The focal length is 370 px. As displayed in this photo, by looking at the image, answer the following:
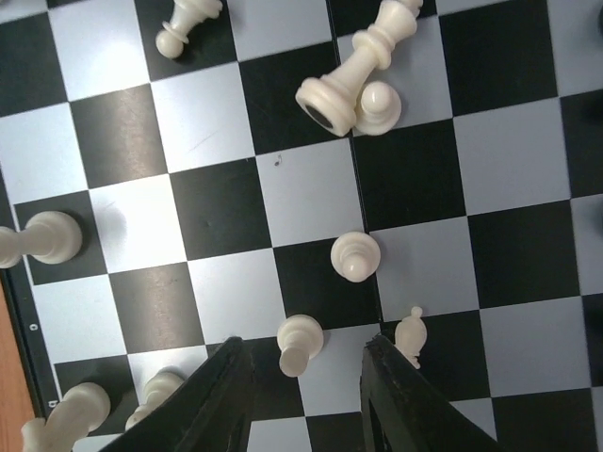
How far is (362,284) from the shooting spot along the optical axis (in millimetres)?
125

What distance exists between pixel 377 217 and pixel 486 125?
44mm

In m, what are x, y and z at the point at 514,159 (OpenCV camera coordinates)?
(0.067, -0.021, 0.115)

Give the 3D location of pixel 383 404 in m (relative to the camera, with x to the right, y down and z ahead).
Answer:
(0.015, 0.033, 0.068)

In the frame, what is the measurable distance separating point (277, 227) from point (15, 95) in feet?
0.350

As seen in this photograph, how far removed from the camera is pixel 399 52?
0.379ft

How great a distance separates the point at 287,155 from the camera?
12.3cm

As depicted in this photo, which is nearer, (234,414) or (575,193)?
(234,414)

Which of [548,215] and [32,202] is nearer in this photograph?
[548,215]

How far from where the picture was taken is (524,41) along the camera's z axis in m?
0.111

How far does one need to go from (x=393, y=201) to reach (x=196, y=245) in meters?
0.069

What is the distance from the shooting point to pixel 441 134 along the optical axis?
0.383 ft

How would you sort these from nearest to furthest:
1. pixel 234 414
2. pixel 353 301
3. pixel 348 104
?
pixel 234 414 < pixel 348 104 < pixel 353 301

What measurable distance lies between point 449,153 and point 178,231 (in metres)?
0.095

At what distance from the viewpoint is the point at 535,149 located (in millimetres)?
114

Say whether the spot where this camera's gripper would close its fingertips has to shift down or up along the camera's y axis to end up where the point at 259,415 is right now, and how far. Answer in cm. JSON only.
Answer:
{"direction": "down", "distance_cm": 3.6}

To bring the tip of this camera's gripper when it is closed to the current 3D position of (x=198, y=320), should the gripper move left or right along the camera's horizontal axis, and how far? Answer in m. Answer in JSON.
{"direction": "left", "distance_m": 0.039}

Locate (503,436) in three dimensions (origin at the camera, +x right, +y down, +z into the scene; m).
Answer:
(0.069, 0.073, 0.126)

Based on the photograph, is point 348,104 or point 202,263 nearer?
point 348,104

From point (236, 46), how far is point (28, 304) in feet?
0.408

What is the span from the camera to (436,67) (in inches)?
4.52

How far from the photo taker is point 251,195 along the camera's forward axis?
4.96 inches

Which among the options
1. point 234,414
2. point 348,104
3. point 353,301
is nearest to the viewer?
point 234,414

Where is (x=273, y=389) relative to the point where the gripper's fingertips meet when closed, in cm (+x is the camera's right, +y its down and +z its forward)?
(-1.1, 2.6, 3.8)

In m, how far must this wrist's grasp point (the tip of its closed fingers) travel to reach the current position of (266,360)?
0.042

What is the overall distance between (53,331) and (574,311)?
0.610ft

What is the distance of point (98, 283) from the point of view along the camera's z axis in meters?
0.137
